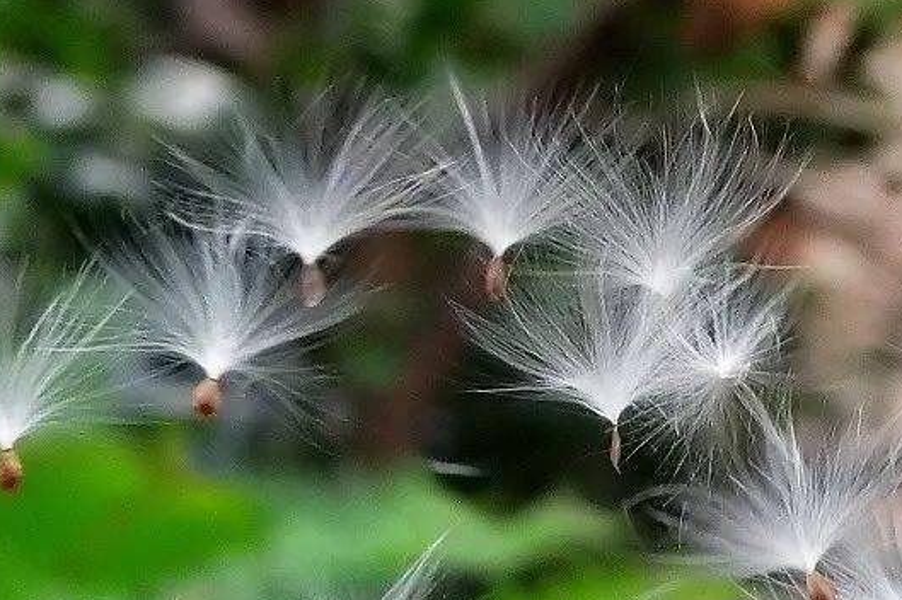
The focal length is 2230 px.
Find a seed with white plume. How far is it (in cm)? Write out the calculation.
Pixel: (219, 311)
Endpoints: (104, 254), (299, 351)
Apparent size = sqrt((299 - 104)^2 + (351 - 254)^2) = 218 px
True size ≈ 4.8 cm
Distance = focal length * true size / apparent size = 2230 * 4.8 / 218 = 49.1 cm
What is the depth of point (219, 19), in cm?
64.6
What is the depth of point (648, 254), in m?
0.49
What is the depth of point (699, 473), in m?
0.49
